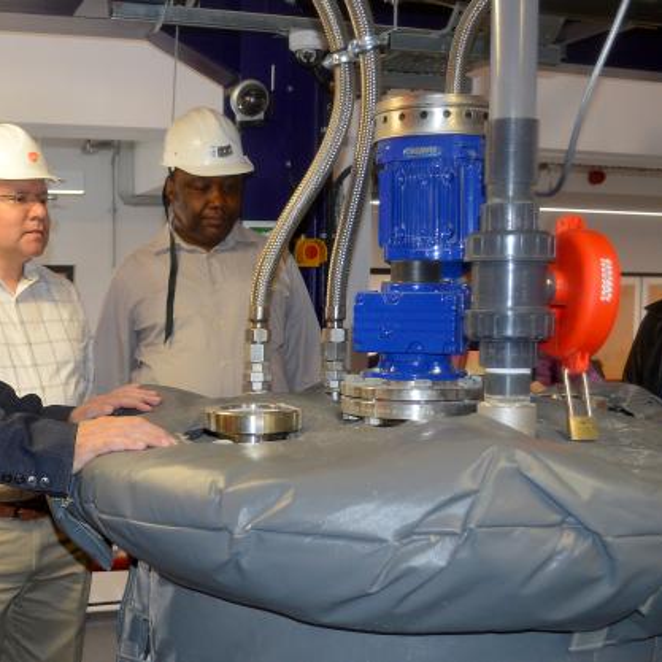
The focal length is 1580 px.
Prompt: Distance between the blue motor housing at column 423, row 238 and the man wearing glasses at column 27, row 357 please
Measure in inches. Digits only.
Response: 65.9

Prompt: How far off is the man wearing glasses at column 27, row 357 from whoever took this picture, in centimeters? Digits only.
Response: 390.7

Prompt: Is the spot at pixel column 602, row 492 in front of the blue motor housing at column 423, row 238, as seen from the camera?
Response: yes

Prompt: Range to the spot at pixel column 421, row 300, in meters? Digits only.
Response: 2.435

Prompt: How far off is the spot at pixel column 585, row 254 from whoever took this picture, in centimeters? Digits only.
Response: 234.7

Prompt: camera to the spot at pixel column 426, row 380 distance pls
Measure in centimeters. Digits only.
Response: 245.2

